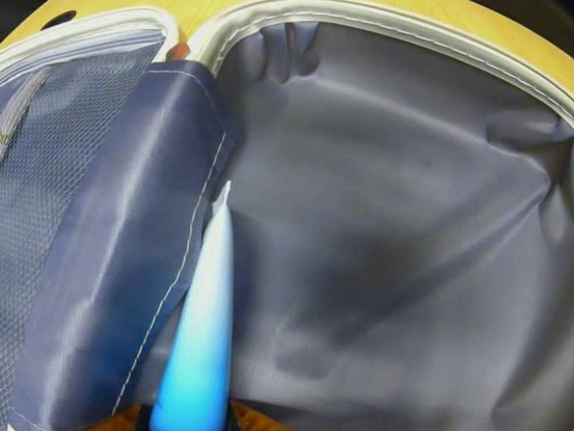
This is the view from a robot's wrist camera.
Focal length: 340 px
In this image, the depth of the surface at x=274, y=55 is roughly 15.3 cm.
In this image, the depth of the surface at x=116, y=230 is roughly 8.9 cm.
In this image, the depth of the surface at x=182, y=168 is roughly 11.1 cm.
